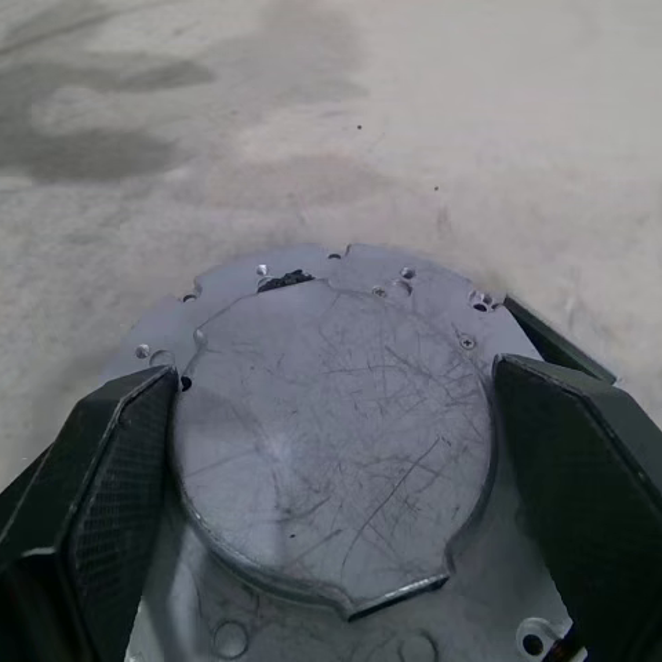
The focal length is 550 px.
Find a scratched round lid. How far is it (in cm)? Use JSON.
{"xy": [331, 447], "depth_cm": 9.2}
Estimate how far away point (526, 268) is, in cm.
15.2
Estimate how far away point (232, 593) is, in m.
0.083
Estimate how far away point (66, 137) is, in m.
0.198
